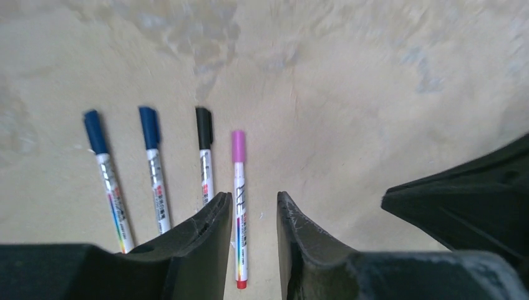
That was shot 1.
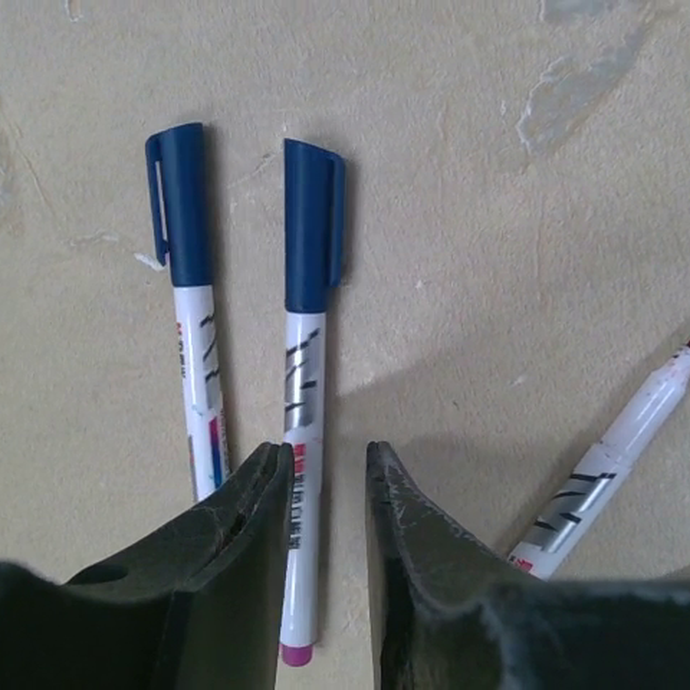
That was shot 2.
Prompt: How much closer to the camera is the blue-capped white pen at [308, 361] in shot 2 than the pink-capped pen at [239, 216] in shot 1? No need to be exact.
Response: 10 cm

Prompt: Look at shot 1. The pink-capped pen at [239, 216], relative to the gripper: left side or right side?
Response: left

